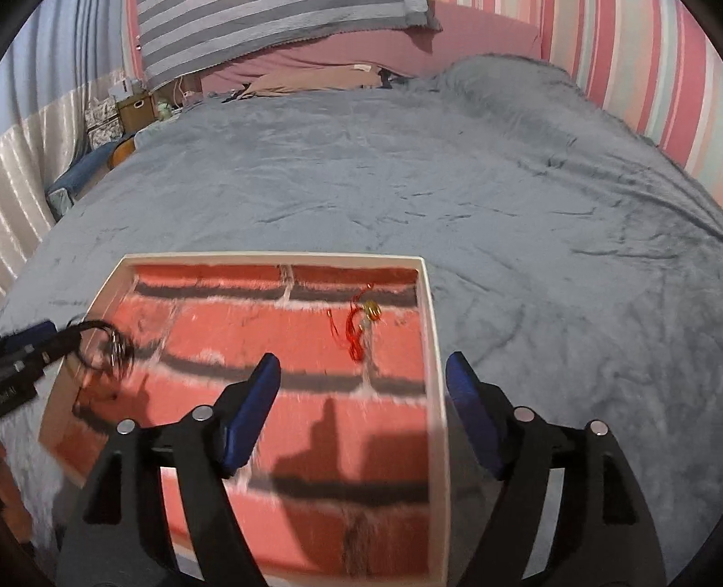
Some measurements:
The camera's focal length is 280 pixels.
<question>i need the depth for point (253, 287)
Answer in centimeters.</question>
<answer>about 25.7 centimeters</answer>
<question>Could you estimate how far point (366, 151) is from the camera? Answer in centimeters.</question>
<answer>about 47.3 centimeters</answer>
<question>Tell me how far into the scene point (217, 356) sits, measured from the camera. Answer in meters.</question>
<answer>about 0.208 meters</answer>
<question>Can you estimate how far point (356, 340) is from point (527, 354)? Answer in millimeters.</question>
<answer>about 143 millimeters</answer>
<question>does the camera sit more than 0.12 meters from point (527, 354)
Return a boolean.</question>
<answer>true</answer>
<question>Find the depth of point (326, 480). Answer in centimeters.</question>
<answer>about 15.1 centimeters</answer>
